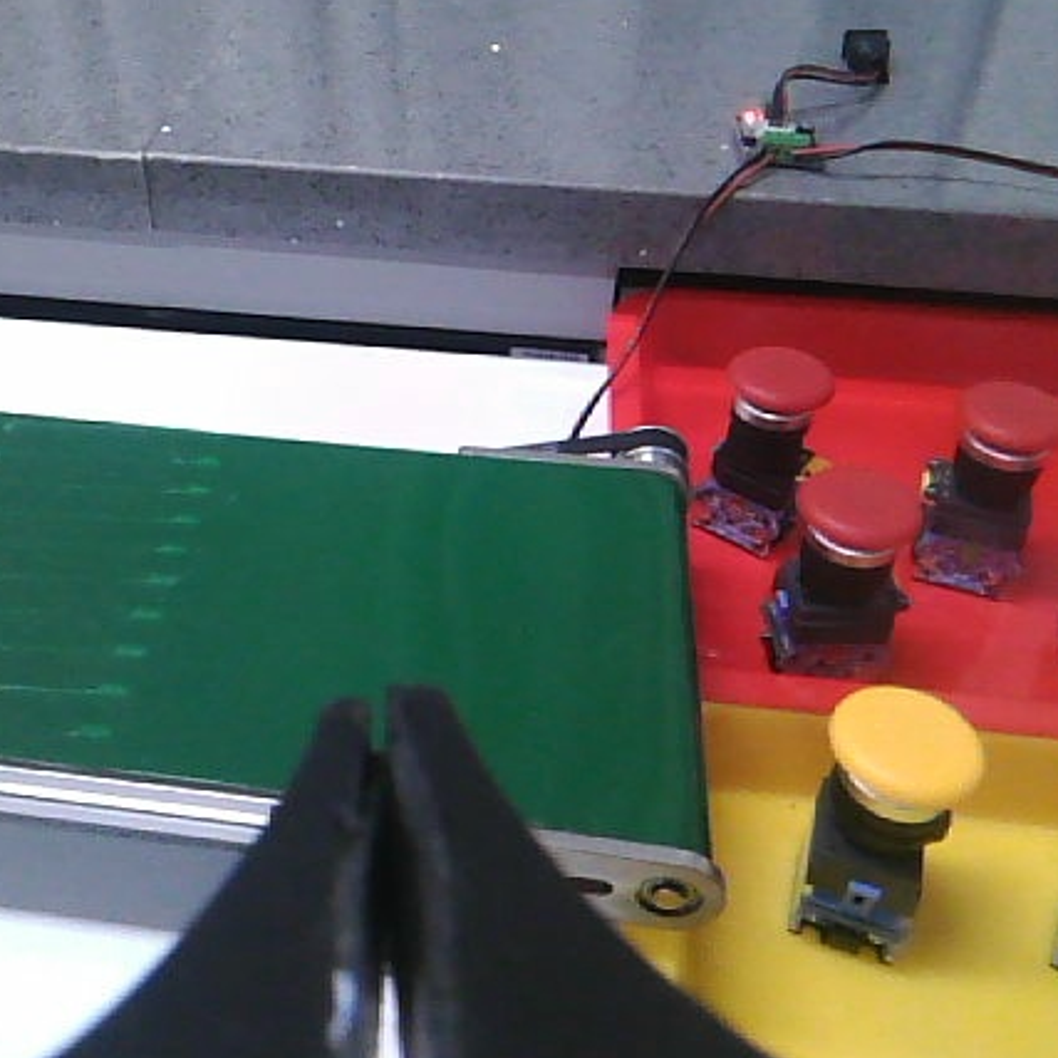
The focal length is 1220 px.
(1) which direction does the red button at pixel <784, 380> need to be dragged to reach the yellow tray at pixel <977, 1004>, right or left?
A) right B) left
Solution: A) right
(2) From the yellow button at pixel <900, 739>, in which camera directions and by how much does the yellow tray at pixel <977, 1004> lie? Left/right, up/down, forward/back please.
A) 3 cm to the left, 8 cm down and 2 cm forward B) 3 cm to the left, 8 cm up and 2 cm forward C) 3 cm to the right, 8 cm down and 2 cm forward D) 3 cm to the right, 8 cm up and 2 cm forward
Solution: C) 3 cm to the right, 8 cm down and 2 cm forward
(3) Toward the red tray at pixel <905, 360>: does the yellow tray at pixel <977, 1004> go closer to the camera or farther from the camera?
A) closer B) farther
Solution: B) farther
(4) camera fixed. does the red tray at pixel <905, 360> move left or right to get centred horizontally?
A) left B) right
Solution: A) left
